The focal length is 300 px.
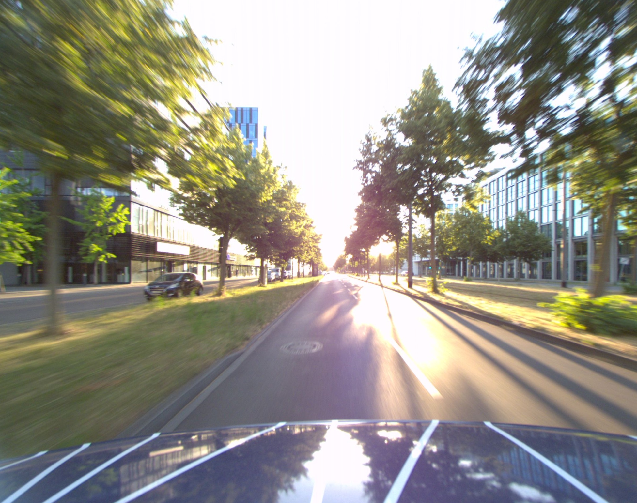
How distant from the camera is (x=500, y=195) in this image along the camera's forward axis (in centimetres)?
7079

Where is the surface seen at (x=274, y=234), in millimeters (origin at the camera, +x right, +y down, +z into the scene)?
(-3248, -1248, 23100)

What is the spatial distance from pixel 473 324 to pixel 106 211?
93.3 ft

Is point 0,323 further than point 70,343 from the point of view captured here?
Yes

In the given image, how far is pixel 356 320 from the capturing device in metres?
9.59

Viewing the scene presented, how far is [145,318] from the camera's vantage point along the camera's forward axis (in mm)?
9591

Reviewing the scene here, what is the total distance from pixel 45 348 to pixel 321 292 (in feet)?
54.5

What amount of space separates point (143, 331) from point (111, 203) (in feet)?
74.0

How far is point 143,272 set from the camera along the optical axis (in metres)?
32.1

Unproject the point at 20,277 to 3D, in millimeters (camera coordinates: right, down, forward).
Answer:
(-25596, 2317, 27209)

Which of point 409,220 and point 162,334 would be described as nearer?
point 162,334

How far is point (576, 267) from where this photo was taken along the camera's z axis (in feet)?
167

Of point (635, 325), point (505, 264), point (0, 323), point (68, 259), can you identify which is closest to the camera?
point (635, 325)

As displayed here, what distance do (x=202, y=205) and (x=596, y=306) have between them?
15.6m

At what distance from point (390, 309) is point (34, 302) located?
1749 centimetres

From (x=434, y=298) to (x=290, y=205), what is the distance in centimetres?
1488

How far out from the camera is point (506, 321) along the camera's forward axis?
7.56 m

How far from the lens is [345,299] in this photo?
53.8 ft

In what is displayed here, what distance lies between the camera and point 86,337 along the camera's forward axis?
286 inches

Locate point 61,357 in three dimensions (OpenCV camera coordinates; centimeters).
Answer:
(-455, 191, 545)

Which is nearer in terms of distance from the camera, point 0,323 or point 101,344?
point 101,344

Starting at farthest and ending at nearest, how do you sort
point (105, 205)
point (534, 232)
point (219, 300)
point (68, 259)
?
point (534, 232), point (68, 259), point (105, 205), point (219, 300)

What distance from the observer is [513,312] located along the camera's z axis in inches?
386
